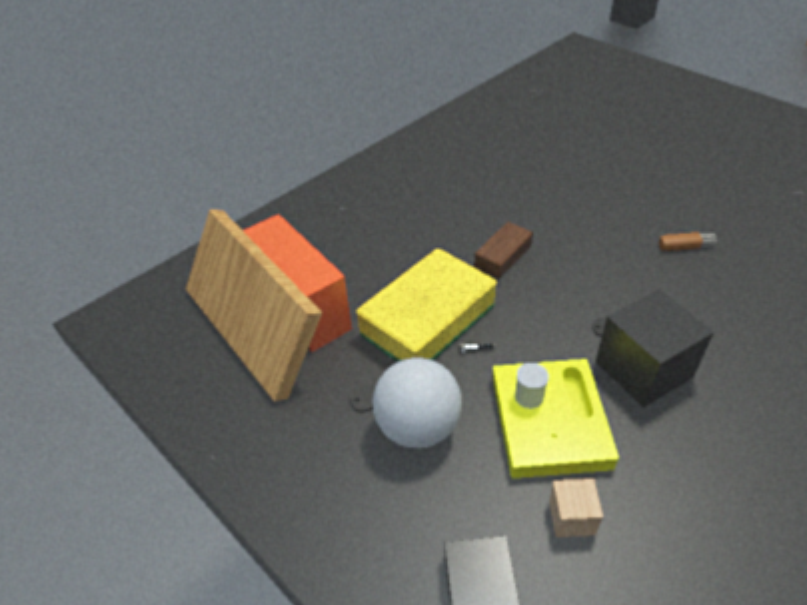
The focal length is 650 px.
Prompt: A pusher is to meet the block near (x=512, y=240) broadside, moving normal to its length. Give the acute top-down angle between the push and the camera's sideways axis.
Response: roughly 41°

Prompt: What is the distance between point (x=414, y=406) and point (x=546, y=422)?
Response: roughly 10.8 centimeters

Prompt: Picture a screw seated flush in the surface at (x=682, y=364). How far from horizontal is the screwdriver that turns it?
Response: roughly 0°

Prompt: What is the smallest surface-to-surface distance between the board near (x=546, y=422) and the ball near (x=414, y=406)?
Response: roughly 3.4 centimeters

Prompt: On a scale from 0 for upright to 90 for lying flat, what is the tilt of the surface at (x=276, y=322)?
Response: roughly 32°

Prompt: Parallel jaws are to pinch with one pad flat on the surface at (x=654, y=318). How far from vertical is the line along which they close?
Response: roughly 0°

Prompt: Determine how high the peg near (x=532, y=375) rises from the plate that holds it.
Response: roughly 2.7 centimeters

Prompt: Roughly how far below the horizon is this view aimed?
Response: roughly 45°

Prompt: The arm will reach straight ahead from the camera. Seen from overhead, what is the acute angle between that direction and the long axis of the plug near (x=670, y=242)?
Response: roughly 89°

